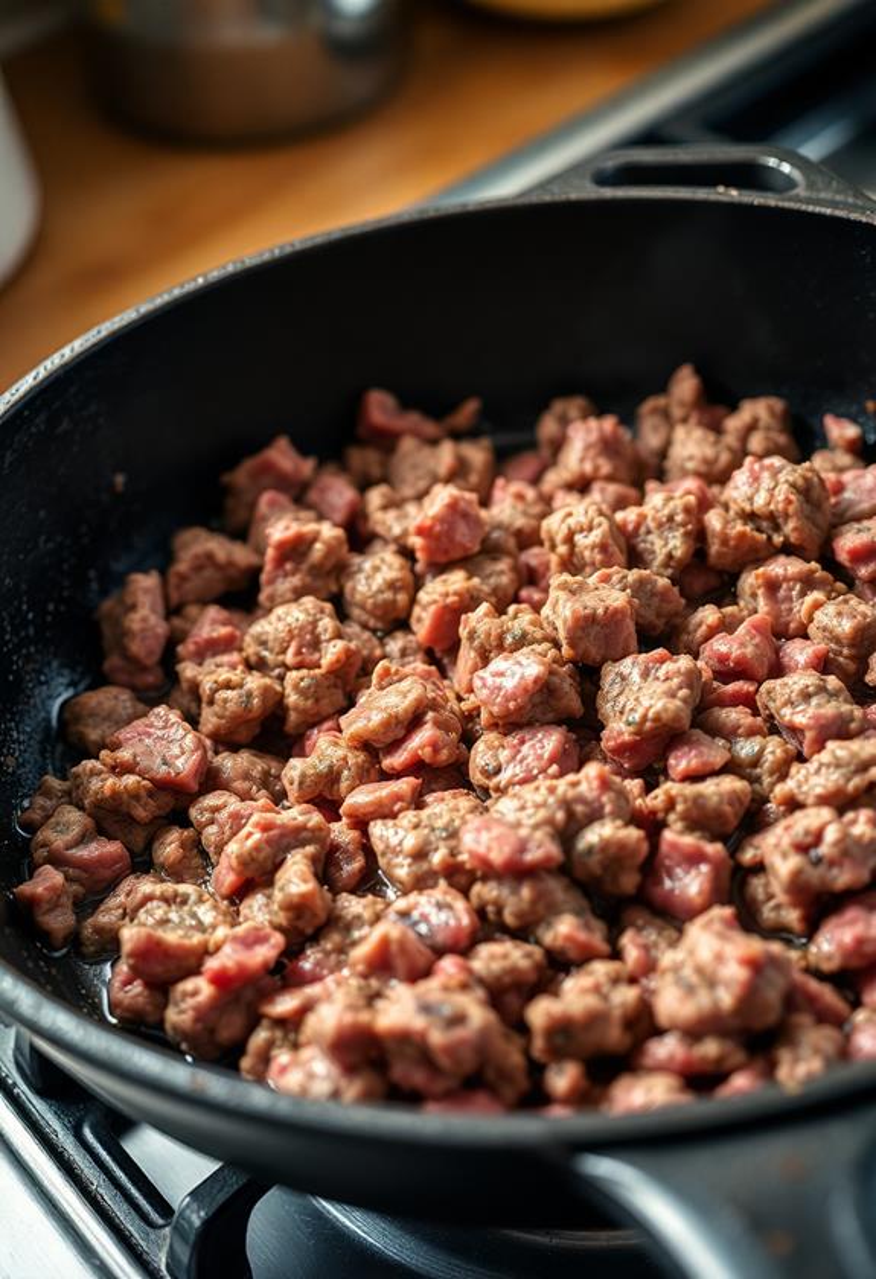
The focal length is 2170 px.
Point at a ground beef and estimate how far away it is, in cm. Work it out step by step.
Pixel: (448, 1042)
Opposite edges: (375, 1011), (527, 1077)
Size in the image = sqrt((527 - 375)**2 + (1077 - 1011)**2) = 166 px
True size ~ 3.6 cm
Distance = focal length * true size / size in the image = 2170 * 3.6 / 166 = 47.1 cm
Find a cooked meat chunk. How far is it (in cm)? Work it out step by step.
Pixel: (721, 979)
Opposite edges: (654, 993), (789, 964)
Size in the image = sqrt((789 - 654)**2 + (993 - 964)**2) = 138 px
True size ~ 3.1 cm
Distance = focal length * true size / size in the image = 2170 * 3.1 / 138 = 48.7 cm
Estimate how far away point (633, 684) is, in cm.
56.1
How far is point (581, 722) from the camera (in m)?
0.580
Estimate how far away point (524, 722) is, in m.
0.565
